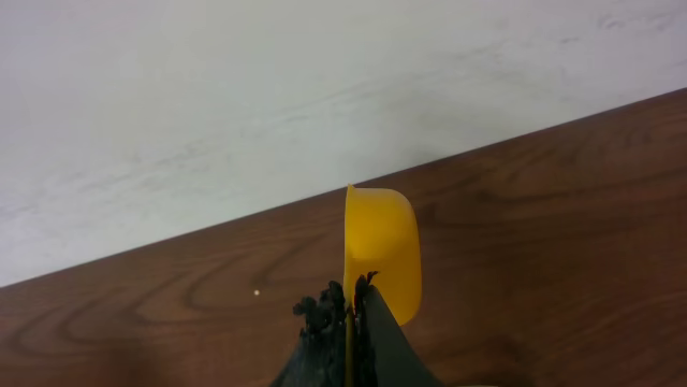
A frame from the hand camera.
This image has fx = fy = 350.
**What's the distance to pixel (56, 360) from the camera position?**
It's 0.465m away.

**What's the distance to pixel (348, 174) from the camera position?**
It's 0.490m away.

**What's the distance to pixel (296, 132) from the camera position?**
It's 0.418m away.

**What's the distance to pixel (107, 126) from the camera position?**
It's 0.371m away.

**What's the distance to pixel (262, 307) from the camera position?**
It's 0.428m away.

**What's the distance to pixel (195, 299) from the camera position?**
It's 0.461m away.

